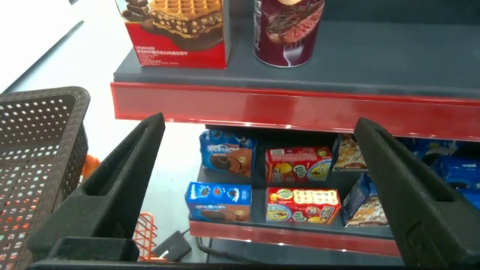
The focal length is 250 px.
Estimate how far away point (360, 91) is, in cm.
23.3
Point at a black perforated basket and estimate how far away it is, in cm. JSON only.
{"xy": [43, 146], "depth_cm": 35.7}
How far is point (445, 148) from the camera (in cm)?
51.9
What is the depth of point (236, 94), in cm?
23.9
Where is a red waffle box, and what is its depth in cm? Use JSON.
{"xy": [178, 28], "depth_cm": 22.5}
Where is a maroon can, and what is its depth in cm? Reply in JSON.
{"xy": [287, 18], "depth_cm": 21.6}
